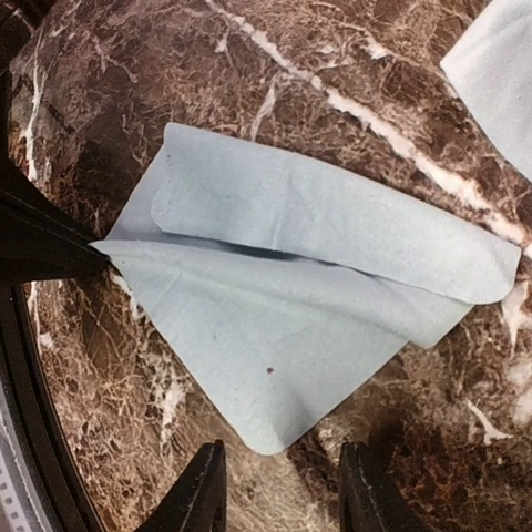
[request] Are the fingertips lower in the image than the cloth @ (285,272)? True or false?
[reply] true
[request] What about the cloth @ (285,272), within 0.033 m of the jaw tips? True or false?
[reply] false
